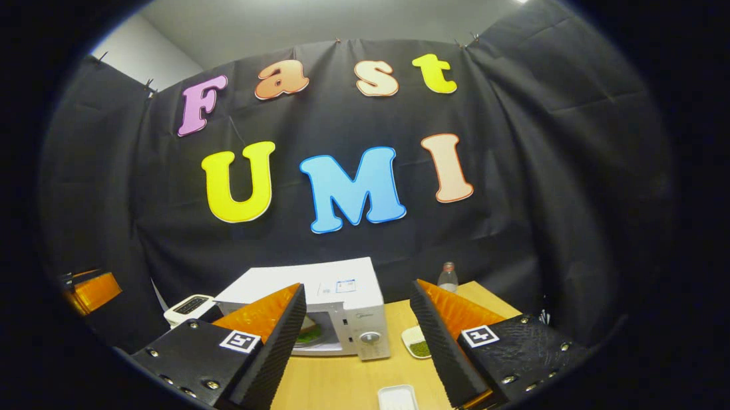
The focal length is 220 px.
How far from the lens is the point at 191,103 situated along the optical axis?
22.81 inches

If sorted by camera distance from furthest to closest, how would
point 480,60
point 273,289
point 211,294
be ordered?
point 480,60 > point 211,294 > point 273,289

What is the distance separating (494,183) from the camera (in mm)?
779

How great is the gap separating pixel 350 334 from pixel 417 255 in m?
0.436

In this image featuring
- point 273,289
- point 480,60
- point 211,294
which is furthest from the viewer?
point 480,60

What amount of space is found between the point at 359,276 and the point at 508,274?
69.1 centimetres

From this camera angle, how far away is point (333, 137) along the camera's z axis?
71.3 centimetres

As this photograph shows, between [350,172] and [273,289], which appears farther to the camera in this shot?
[350,172]

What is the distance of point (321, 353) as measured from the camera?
423 millimetres

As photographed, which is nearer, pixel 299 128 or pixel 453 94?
pixel 299 128

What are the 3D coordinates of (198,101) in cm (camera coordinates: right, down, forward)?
(-70.9, -50.1, 58.8)

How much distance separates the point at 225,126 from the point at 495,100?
1.192m

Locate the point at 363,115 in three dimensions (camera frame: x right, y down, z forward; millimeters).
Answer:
(-1, -373, 726)

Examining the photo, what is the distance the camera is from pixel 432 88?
76.3 centimetres

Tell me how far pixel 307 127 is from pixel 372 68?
42.0cm

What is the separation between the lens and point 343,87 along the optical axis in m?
0.707

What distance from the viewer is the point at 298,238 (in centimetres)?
70.7

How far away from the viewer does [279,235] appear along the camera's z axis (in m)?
0.694

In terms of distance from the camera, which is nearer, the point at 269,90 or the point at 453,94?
the point at 269,90

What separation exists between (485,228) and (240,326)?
2.931 feet

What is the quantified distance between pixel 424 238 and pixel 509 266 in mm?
449

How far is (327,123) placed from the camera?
0.705 meters

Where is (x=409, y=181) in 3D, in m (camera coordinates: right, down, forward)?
(0.163, -0.098, 0.762)
